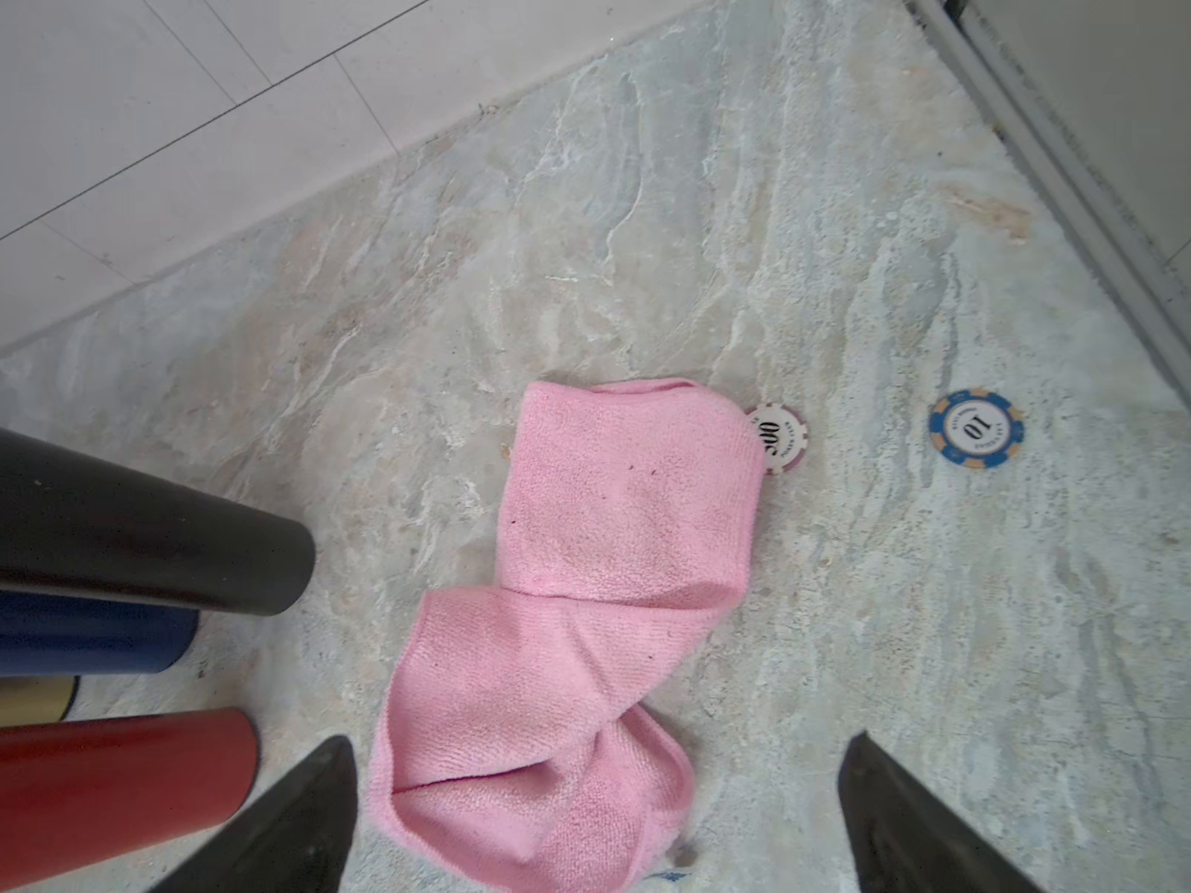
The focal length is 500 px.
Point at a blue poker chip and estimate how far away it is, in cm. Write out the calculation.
Pixel: (977, 426)
Opposite edges: (976, 388), (976, 468)
Span in the image = 468 - 388 = 80 px
True span ≈ 4.1 cm
Distance = focal length * true span / span in the image = 500 * 4.1 / 80 = 25.6 cm
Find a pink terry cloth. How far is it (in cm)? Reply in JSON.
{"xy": [531, 779], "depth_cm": 26.9}
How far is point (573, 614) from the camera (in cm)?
28.5
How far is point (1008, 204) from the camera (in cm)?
29.3
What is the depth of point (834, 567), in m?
0.26
